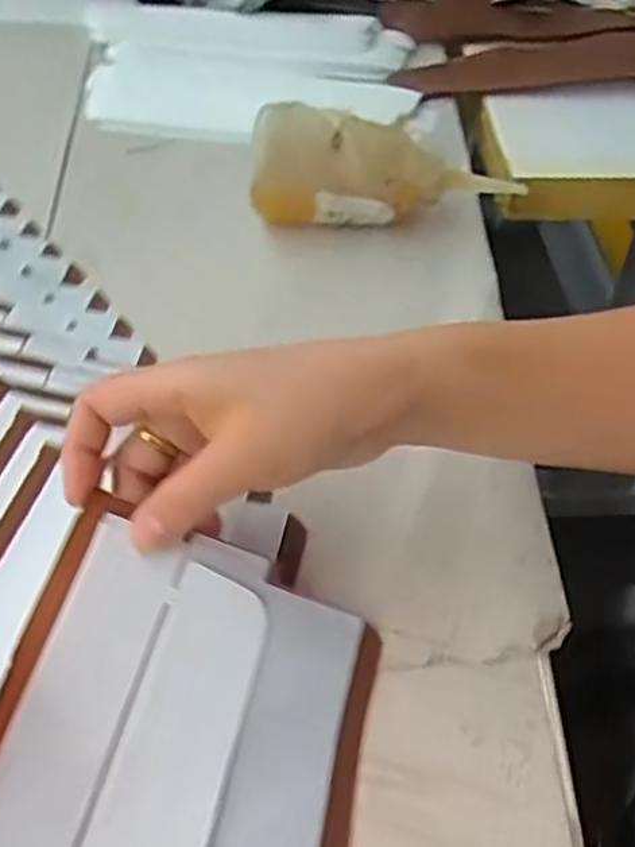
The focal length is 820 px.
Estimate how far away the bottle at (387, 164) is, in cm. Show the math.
Opposite edges: (250, 186), (526, 186)
True size ≈ 16.4 cm
Size in pixels = 526 - 250 = 276 px
Distance from the camera = focal length × true size / size in pixels = 820 × 16.4 / 276 = 48.7 cm
